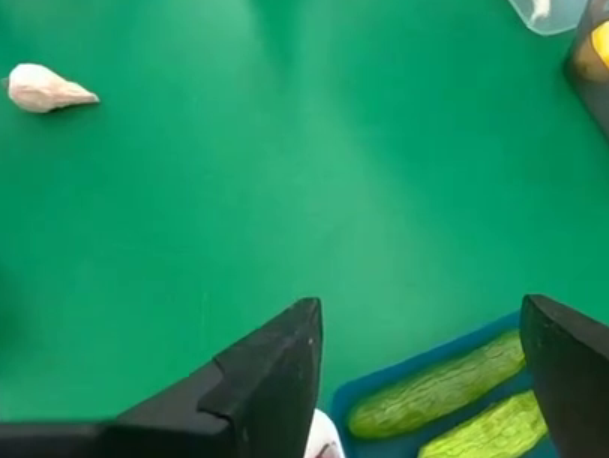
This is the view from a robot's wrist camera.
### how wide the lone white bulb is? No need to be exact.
4 cm, roughly.

